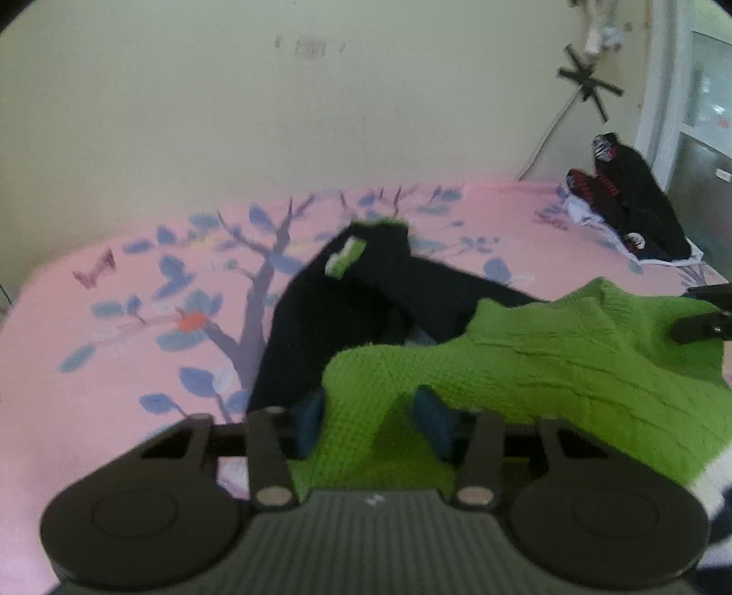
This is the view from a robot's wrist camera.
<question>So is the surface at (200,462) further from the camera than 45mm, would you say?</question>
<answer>yes</answer>
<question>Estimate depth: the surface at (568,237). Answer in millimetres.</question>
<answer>431mm</answer>
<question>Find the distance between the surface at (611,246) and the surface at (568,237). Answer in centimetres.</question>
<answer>7.2cm</answer>
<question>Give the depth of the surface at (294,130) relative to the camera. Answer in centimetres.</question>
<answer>36.5cm</answer>
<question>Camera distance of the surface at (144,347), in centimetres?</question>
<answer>22.9cm</answer>
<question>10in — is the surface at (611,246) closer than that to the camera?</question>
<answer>no</answer>
